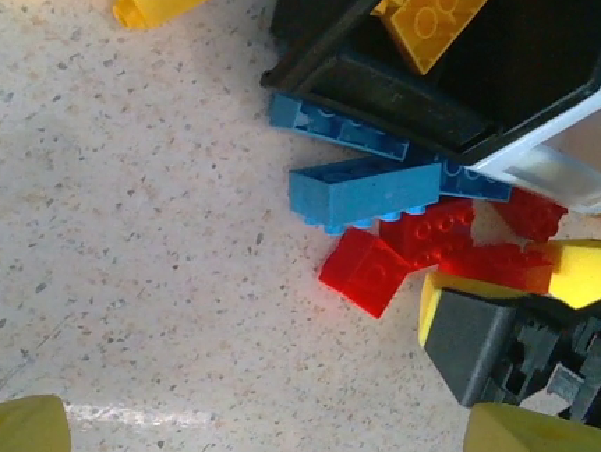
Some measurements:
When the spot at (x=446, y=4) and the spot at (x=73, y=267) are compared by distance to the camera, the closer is the spot at (x=73, y=267).
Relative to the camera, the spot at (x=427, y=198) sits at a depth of 26 cm.
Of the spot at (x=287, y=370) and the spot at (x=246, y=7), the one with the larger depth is the spot at (x=287, y=370).
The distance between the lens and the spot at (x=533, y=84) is 24 cm.
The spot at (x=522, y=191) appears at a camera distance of 32 cm.
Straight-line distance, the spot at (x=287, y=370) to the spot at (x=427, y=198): 11 cm.
